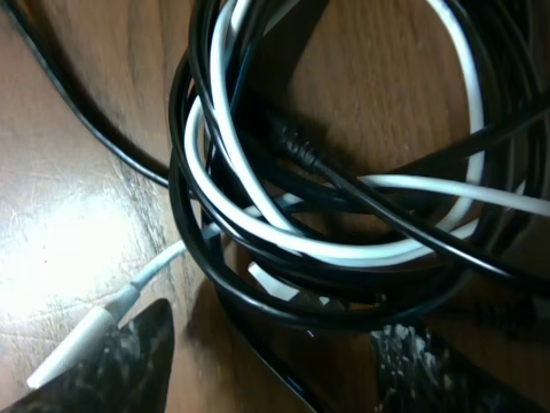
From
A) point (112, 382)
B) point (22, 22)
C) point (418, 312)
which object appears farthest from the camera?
point (22, 22)

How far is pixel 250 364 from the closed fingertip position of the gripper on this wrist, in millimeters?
15

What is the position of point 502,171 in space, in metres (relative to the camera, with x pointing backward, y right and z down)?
(-0.091, 0.055, -0.008)

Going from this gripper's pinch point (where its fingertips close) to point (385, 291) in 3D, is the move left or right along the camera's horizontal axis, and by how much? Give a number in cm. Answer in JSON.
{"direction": "right", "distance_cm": 2.9}

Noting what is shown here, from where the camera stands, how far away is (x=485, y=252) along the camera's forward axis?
76mm

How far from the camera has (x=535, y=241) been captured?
10.0 cm

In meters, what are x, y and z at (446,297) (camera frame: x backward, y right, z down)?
(-0.085, 0.039, 0.021)

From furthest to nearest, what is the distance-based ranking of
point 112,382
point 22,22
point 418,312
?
1. point 22,22
2. point 418,312
3. point 112,382

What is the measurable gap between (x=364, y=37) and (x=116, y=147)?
0.075 metres

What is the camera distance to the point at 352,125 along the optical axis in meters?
0.101

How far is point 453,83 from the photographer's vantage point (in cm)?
10.0

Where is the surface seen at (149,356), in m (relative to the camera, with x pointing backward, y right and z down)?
(-0.077, -0.026, 0.031)

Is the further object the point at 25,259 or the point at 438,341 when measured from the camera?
the point at 25,259

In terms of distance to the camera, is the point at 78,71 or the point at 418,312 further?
the point at 78,71

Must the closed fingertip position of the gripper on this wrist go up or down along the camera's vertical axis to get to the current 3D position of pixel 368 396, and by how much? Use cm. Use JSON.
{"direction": "down", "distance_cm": 1.8}

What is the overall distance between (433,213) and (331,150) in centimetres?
3.1

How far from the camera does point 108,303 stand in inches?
4.13

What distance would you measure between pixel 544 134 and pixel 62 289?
13.4 cm

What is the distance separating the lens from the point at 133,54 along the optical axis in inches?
4.07

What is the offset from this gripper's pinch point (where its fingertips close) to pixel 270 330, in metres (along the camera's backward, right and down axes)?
(-0.010, 0.002, 0.000)

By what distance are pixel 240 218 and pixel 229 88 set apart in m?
0.031

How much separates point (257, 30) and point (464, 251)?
69 millimetres

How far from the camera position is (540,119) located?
88 mm

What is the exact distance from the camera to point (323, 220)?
0.101 metres

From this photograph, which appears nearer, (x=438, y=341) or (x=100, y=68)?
(x=438, y=341)

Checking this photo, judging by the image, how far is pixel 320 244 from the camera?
0.277 ft
